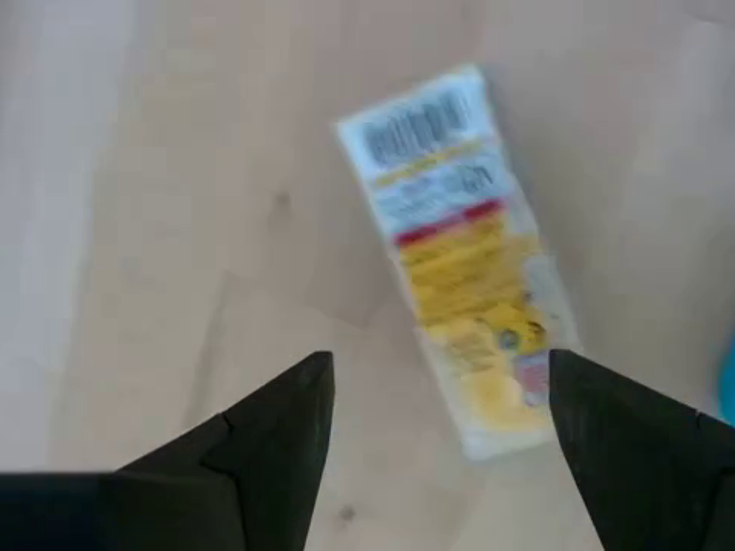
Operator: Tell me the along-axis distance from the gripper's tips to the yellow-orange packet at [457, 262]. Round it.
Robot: Along where the gripper points, the separation between its tips and the yellow-orange packet at [457, 262] is 2 cm.
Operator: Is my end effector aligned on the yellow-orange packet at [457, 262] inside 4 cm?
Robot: yes
